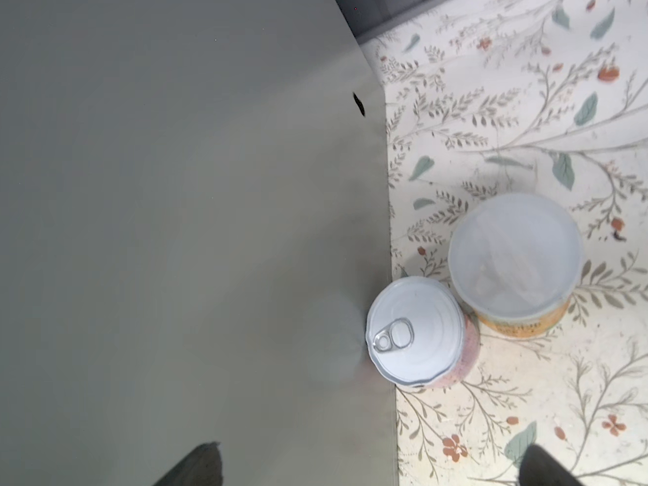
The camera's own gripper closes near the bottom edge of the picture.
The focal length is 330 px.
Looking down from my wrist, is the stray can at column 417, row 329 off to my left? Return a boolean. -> false
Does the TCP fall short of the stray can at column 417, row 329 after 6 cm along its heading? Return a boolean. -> true
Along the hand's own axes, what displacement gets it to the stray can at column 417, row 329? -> right: 3.7 cm, down: 5.2 cm, forward: 13.3 cm
